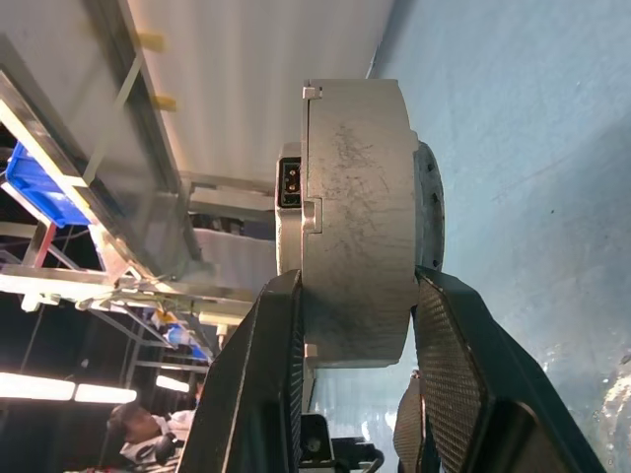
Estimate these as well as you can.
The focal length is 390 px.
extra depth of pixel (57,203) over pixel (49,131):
0.208 meters
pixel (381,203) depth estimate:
0.092 meters
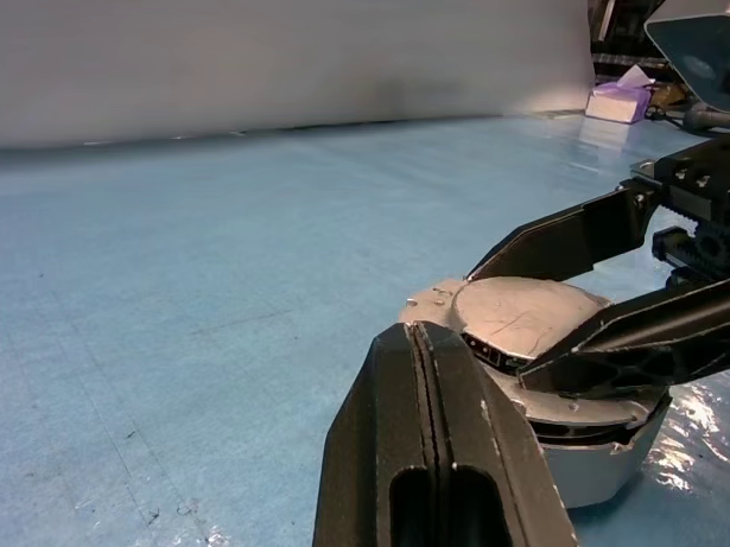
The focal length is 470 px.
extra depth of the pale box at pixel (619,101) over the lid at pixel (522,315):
0.707 meters
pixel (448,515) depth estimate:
0.062 meters
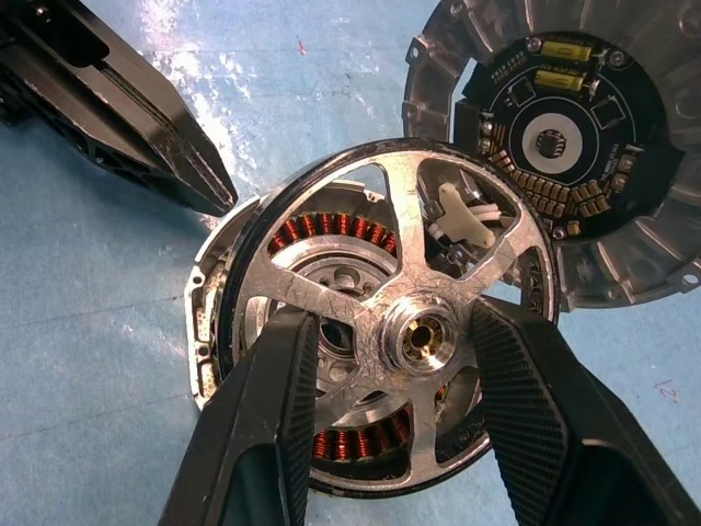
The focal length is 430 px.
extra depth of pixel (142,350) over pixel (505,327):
0.063 meters
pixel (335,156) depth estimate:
0.089 meters
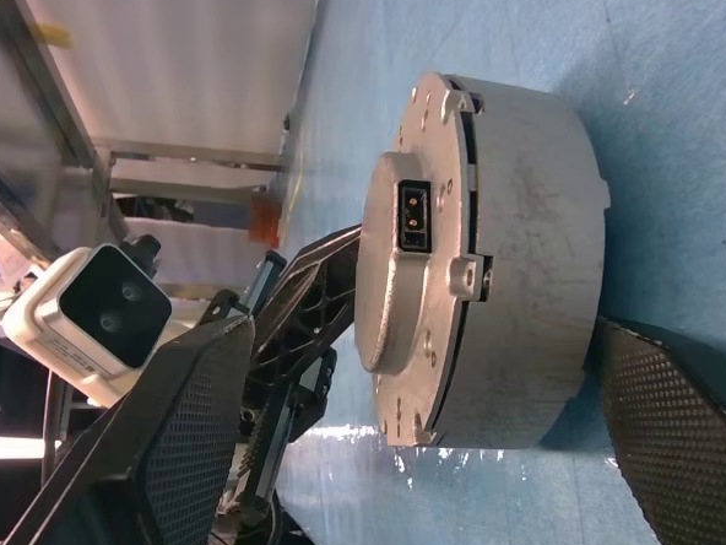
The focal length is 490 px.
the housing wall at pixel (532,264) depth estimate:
0.082 meters
